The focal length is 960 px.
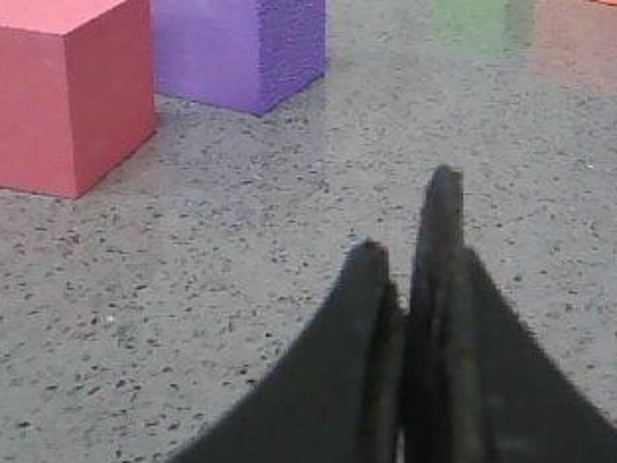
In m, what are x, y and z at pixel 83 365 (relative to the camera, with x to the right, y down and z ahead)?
(-0.058, 0.034, 0.269)

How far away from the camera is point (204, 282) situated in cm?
30.1

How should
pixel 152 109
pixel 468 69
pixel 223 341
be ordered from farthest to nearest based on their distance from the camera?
1. pixel 468 69
2. pixel 152 109
3. pixel 223 341

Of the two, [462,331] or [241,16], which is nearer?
[462,331]

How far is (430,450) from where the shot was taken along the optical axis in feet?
0.309

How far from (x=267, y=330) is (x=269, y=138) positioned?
130 millimetres

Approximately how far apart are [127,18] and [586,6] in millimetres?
317

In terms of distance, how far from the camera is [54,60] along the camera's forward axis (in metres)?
0.324

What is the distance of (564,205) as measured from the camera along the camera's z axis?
0.342 metres

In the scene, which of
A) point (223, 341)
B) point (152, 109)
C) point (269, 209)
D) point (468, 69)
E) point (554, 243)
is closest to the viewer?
point (223, 341)

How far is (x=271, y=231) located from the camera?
328mm

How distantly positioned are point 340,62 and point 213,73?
0.269ft

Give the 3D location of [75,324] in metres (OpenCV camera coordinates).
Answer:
(-0.063, 0.025, 0.285)

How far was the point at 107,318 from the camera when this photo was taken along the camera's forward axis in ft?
0.943

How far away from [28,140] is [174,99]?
96 mm

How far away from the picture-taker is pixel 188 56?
41.6 centimetres

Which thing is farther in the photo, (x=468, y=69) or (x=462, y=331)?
(x=468, y=69)

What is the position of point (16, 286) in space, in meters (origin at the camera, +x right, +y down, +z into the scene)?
(-0.084, 0.015, 0.302)

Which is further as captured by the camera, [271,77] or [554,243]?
[271,77]

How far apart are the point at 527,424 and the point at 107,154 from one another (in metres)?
0.301

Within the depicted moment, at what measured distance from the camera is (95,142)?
0.352 metres

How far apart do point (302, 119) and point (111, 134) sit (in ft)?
0.276

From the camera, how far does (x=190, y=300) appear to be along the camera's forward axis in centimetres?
29.4
